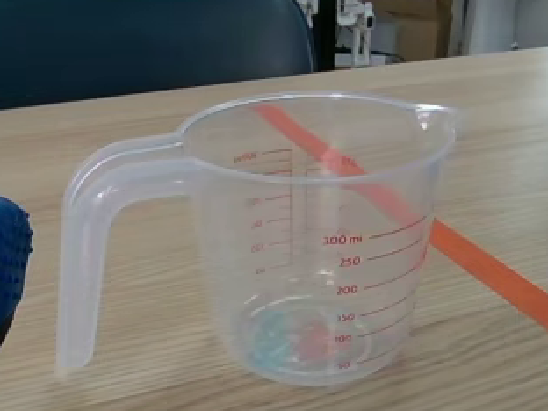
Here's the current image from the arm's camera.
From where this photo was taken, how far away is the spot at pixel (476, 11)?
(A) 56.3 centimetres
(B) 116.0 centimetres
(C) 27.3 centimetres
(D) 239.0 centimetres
D
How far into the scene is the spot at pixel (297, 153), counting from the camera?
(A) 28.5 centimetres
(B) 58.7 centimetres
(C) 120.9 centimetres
A
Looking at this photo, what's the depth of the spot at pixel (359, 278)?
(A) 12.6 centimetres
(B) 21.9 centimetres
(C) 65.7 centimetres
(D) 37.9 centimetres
B
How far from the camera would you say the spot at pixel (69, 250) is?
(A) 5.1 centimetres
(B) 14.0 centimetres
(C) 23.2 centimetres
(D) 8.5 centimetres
C
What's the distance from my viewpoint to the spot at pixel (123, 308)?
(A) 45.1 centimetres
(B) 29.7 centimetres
B
